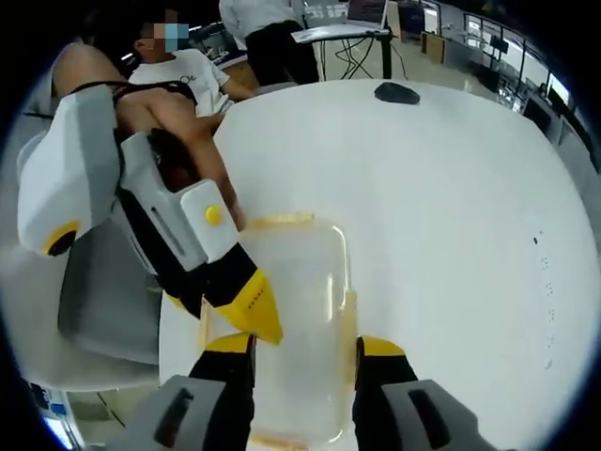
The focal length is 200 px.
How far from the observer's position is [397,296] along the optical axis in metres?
0.18

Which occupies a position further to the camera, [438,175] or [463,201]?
[438,175]

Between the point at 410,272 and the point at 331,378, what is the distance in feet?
0.44

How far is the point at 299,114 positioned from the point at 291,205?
0.773ft

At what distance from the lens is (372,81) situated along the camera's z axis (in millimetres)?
372

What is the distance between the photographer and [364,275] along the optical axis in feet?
0.64

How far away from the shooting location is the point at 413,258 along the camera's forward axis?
188 mm

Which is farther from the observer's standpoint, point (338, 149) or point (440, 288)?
point (338, 149)

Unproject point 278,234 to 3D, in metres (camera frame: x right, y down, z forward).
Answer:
(-0.028, -0.006, 0.236)

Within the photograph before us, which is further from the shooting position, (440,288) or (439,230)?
(439,230)

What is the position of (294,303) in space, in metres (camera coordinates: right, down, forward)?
(-0.008, 0.066, 0.198)

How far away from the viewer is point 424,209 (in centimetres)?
20.6

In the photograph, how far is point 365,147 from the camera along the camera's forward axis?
267 mm

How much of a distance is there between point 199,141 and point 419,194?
24.3cm

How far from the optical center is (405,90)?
0.29 m

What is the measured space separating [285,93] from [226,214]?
50.4 cm

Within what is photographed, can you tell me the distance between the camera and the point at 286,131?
0.33 m

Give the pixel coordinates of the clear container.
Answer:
(289,319)
